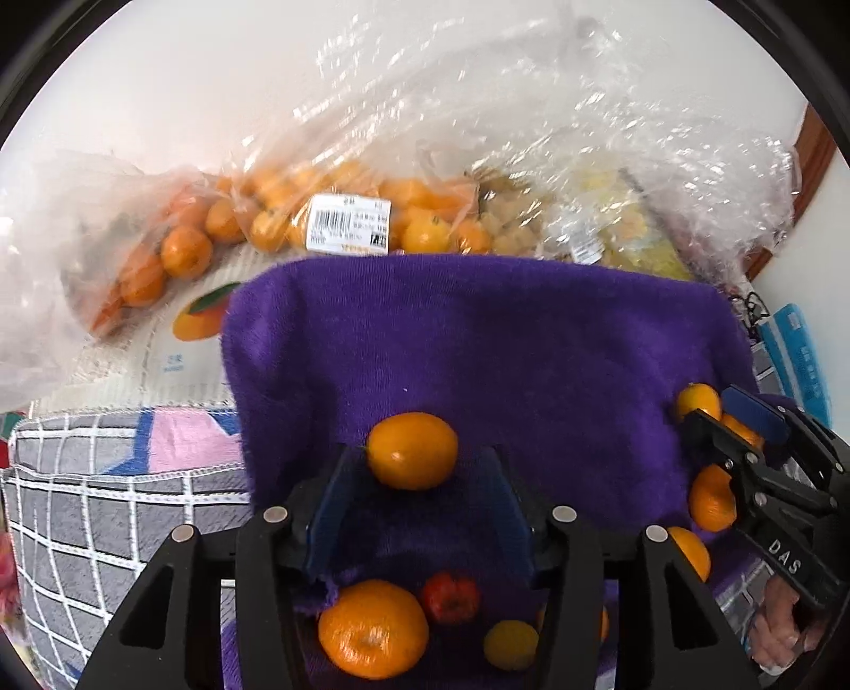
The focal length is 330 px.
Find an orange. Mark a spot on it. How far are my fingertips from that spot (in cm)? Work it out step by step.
Where the fingertips would meet: at (419, 454), depth ≈ 13.1 cm
Orange: at (411, 449), depth ≈ 11.6 cm
Forward = object depth - fingertip depth = 11.6 - 13.1 = -1.5 cm
Right of the fingertips ≈ -0.3 cm
Down from the fingertips ≈ -0.6 cm
Total distance = √(forward² + right² + down²) = √((-1.5)² + (-0.3)² + (-0.6)²) = 1.6 cm
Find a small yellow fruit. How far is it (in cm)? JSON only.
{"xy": [511, 640], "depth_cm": 9.1}
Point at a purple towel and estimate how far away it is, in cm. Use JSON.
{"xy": [562, 365], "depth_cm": 17.3}
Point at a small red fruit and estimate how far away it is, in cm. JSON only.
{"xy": [450, 600], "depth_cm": 10.0}
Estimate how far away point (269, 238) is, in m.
0.189
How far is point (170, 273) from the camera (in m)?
0.172
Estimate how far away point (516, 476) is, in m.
0.091
